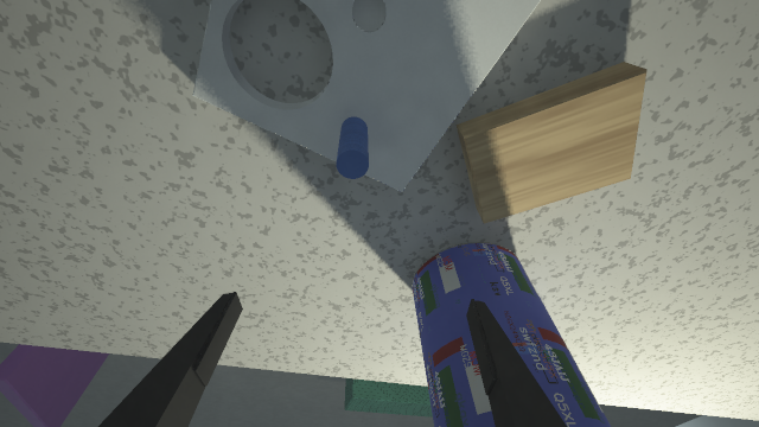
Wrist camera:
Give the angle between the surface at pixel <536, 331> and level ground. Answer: about 90 degrees
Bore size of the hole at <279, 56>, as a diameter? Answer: about 4 cm
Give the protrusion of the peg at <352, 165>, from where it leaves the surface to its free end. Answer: about 3 cm
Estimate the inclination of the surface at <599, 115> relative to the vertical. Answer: about 90 degrees
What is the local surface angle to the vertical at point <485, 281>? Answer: about 0 degrees
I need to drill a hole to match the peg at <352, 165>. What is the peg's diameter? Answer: about 1 cm
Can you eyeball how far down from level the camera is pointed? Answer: about 52 degrees
